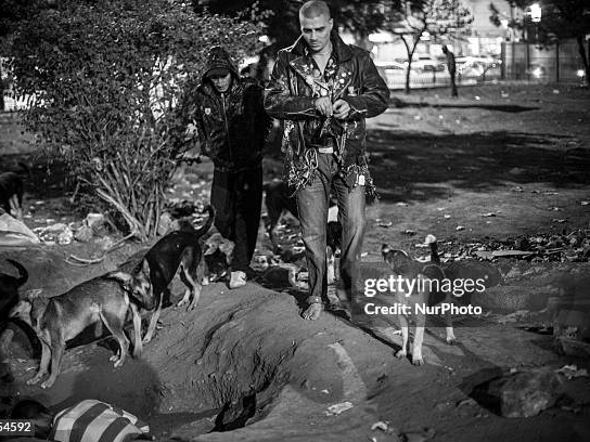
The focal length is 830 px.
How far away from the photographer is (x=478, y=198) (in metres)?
11.5

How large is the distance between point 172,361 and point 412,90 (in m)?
27.4

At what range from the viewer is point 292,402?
17.2 ft

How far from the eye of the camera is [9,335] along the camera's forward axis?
7.61m

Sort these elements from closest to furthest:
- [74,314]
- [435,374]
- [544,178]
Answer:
[435,374] < [74,314] < [544,178]

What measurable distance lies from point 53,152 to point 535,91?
81.2ft

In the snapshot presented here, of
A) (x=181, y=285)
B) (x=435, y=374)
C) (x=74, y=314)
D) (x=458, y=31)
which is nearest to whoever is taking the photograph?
(x=435, y=374)

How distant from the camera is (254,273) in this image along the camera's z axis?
26.2ft

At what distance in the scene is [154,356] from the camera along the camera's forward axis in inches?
274

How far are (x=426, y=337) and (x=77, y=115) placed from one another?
16.1 feet

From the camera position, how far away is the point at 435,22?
35.7 meters

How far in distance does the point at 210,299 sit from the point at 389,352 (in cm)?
251

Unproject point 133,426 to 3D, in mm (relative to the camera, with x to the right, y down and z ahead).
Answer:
(-1033, 1319, 5301)

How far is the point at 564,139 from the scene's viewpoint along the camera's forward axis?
17085 millimetres

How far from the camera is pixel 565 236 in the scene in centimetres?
852

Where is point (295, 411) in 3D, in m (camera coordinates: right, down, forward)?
(0.00, 1.17, 5.10)

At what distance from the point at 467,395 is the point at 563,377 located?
0.53 meters

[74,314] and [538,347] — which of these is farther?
[74,314]

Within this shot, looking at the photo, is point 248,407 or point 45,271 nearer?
point 248,407

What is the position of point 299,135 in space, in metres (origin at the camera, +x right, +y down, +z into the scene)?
(0.04, -0.64, 6.18)

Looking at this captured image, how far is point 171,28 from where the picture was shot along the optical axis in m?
8.50

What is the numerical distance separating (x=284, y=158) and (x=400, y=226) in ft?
13.4

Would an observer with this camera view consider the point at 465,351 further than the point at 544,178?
No
